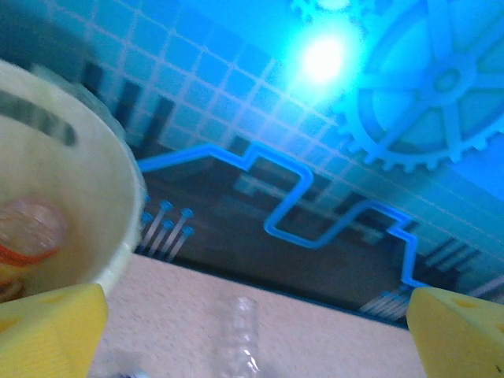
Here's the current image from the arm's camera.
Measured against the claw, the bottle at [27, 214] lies left.
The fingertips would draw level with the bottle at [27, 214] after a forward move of 17.4 cm.
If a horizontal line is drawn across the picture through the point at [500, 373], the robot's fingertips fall above it.
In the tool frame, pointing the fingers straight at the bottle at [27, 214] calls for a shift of 21.8 cm left and 8.0 cm down.
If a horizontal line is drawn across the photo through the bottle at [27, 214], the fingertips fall below it.
